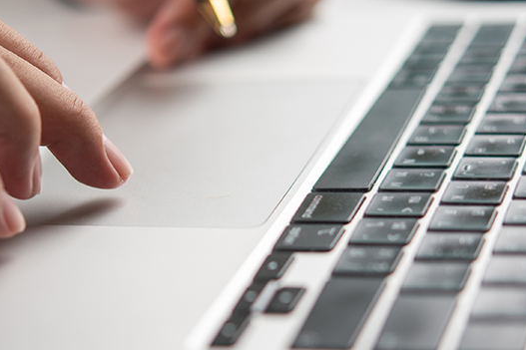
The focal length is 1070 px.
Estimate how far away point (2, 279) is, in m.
0.271
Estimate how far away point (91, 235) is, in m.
0.285
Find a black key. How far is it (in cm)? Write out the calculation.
Position in the image: (370, 143)
Opposite edges: (330, 190), (412, 89)
Apparent size = sqrt((412 - 330)^2 + (190 - 89)^2) = 130 px
Real size: about 3.8 cm
Depth = focal length * real size / apparent size = 1070 * 3.8 / 130 = 31.3 cm
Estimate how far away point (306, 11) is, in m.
0.463
